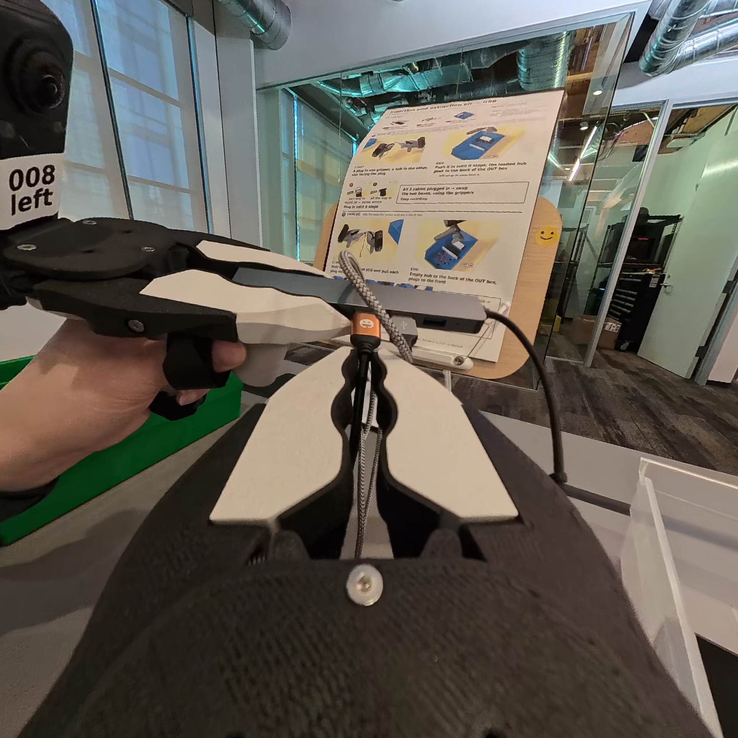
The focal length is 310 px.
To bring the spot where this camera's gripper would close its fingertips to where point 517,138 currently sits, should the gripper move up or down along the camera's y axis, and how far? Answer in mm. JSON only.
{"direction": "up", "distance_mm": 298}

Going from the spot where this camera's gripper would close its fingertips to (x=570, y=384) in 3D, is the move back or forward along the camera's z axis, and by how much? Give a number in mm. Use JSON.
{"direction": "forward", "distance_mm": 2712}

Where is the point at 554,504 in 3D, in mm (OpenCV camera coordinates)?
(40, 29, 67)

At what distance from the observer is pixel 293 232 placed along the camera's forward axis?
4261 mm

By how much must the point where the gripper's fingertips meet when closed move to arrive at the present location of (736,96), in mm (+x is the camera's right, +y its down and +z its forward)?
(2937, -2168, 2327)

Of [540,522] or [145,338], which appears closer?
[540,522]

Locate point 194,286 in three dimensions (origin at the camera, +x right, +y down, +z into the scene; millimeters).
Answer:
(-78, -37, 139)

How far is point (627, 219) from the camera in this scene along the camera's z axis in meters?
3.00

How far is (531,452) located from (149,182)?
3.43 m

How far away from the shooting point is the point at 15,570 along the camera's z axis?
0.808 ft

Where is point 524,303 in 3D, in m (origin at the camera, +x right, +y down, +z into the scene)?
(0.190, -0.081, 0.379)

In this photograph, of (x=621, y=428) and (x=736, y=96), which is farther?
(x=736, y=96)

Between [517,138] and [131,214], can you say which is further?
[131,214]

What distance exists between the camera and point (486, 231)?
1.306ft

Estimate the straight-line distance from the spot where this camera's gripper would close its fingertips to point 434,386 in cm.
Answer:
4.9

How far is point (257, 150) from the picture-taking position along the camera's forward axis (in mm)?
2907

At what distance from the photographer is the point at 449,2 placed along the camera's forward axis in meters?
2.10

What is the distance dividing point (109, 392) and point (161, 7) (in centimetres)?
393.9

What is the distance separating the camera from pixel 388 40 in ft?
7.59

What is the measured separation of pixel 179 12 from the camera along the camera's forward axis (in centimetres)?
254.0

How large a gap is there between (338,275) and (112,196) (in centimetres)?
296.6

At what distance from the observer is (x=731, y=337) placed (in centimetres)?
289.2

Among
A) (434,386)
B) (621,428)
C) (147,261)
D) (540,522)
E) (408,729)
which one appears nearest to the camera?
(408,729)

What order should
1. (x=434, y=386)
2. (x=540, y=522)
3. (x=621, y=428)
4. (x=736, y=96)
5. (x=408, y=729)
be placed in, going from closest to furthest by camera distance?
(x=408, y=729) < (x=540, y=522) < (x=434, y=386) < (x=621, y=428) < (x=736, y=96)

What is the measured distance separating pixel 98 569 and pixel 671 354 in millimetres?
4830

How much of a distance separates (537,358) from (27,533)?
45.9cm

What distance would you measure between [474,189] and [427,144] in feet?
0.39
